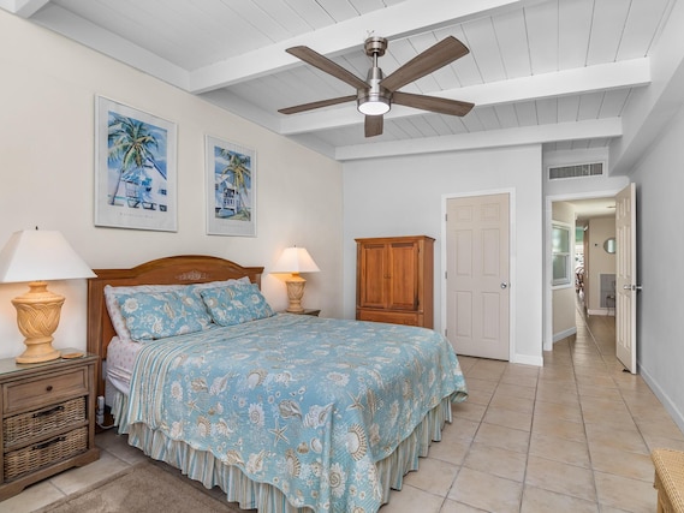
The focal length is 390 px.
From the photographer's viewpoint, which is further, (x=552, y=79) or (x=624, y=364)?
(x=624, y=364)

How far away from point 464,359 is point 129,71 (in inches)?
179

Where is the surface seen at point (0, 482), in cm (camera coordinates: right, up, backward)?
(-173, -114, -199)

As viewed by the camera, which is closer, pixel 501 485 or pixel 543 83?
pixel 501 485

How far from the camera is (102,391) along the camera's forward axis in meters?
2.72

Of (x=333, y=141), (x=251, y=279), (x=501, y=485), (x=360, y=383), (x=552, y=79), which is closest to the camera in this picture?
(x=360, y=383)

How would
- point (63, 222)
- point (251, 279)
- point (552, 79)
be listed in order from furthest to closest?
point (251, 279) → point (552, 79) → point (63, 222)

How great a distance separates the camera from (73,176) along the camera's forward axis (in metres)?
2.65

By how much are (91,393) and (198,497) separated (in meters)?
0.92

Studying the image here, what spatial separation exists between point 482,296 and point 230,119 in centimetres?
359

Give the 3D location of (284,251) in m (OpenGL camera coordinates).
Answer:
(-0.64, 0.05, -4.36)

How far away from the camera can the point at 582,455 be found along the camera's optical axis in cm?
248

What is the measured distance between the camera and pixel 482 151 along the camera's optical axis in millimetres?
4916

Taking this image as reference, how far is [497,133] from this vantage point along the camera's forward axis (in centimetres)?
465

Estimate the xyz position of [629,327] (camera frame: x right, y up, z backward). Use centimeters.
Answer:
(326, -80, -440)

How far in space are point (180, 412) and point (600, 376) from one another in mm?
4182

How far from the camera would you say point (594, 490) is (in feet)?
6.94

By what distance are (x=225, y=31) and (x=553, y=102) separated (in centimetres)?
309

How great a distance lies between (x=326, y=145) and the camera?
535 centimetres

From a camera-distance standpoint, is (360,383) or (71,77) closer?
(360,383)

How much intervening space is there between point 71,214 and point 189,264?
3.08ft

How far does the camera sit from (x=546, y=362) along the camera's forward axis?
4769mm

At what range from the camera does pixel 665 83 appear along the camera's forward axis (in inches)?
101
